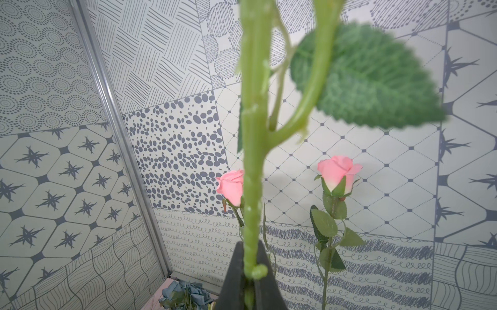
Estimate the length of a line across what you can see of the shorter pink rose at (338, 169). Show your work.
Real size: about 5.0 cm
Edges: (329, 189), (344, 156)
Apparent size = sqrt((344 - 329)^2 + (189 - 156)^2) = 36 px
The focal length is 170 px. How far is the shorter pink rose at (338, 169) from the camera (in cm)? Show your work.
Distance = focal length * real size / apparent size = 170 * 5.0 / 36 = 23.6 cm
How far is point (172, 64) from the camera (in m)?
0.459
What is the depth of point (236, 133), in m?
0.434
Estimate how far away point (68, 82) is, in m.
0.497
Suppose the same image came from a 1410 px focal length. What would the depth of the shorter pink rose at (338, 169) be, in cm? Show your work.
Distance = focal length * real size / apparent size = 1410 * 5.0 / 36 = 195.8 cm
